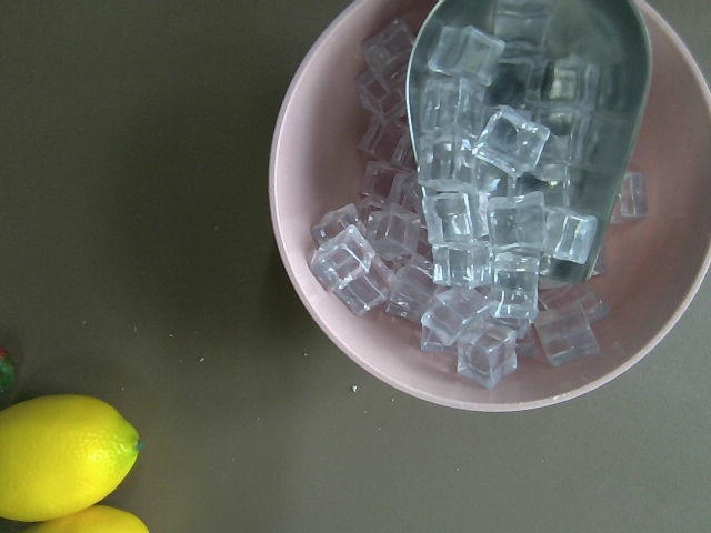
est. distance the spot at pixel (78,215) to the spot at pixel (363,295) (centimetres): 19
3D dist the spot at pixel (11,243) to the spot at pixel (413,389) (centimetres): 27
the spot at pixel (494,195) depth from viewpoint (centimetres): 24
est. distance the spot at pixel (494,195) to the spot at pixel (666,76) (centimetres): 9
which farther the spot at pixel (11,243) or the spot at pixel (363,295): spot at pixel (11,243)
depth to the spot at pixel (184,94) (centimetres): 32
excess range of the spot at pixel (78,215) relative to the spot at pixel (413,389) (centimetres): 9
distance from camera to the spot at pixel (666,76) (centimetres): 23
